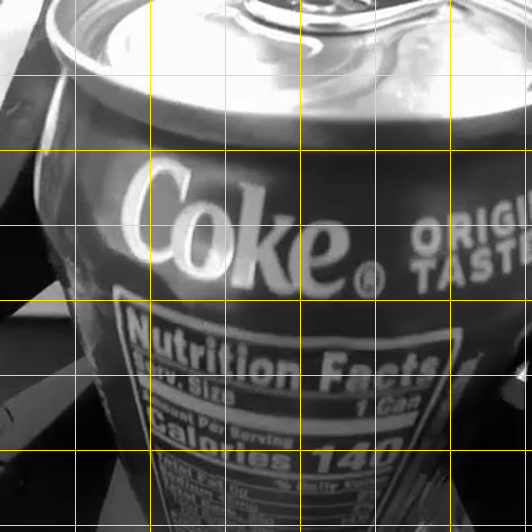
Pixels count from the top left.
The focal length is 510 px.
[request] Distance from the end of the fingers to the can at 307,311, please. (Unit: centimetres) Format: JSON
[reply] {"answer_cm": 6.4}
